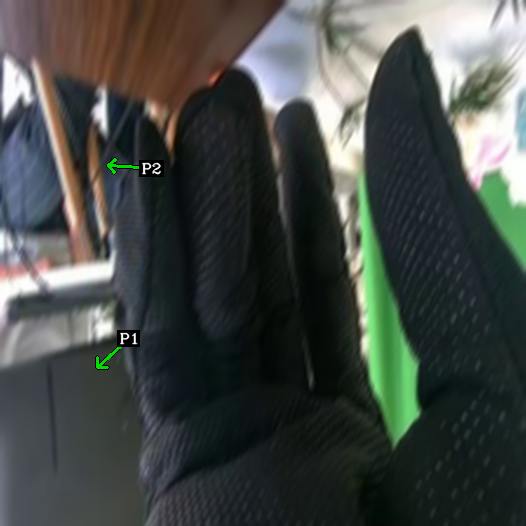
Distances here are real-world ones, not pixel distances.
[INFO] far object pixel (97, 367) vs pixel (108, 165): pixel (108, 165)
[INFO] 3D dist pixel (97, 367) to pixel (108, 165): 0.426 metres
